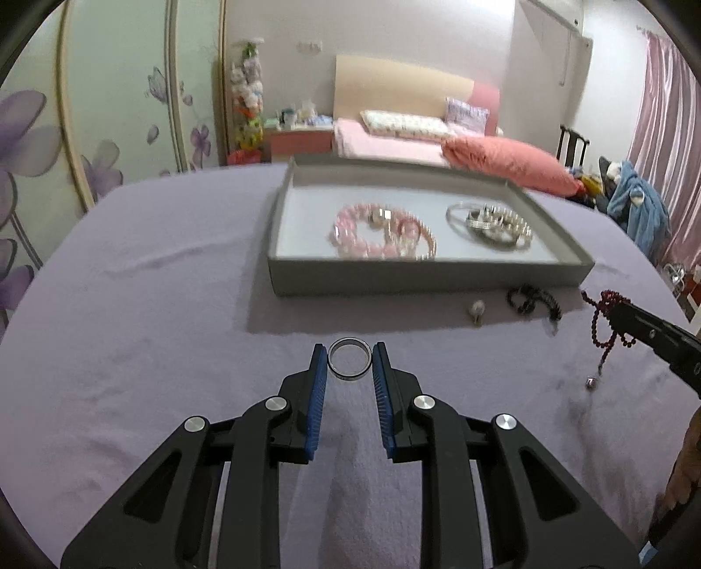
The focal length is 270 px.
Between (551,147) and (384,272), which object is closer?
(384,272)

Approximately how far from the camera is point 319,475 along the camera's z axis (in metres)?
0.11

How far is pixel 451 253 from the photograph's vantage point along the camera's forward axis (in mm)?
238

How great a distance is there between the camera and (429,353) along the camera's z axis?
0.16m

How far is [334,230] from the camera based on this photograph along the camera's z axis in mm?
247

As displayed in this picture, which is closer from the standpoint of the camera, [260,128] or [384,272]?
[384,272]

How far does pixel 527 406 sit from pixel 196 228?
32.0 centimetres

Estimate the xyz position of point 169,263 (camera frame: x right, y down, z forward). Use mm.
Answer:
(-159, -18, 200)

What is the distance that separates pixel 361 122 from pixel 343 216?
1963 millimetres

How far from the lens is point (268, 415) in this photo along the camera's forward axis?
0.224ft

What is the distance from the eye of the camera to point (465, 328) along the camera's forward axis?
0.18 m

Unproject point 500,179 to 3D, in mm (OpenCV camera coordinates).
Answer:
(230, -160, 344)

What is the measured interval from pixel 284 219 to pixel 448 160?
1447mm

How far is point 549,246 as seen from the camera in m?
0.27

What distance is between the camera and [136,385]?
121 mm

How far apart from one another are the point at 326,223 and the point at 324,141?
1.72m

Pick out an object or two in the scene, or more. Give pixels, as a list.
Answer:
- silver ring (350,363)

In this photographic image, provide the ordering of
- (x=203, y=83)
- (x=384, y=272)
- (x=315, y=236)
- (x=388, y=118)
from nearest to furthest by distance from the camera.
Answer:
(x=384, y=272) < (x=315, y=236) < (x=203, y=83) < (x=388, y=118)
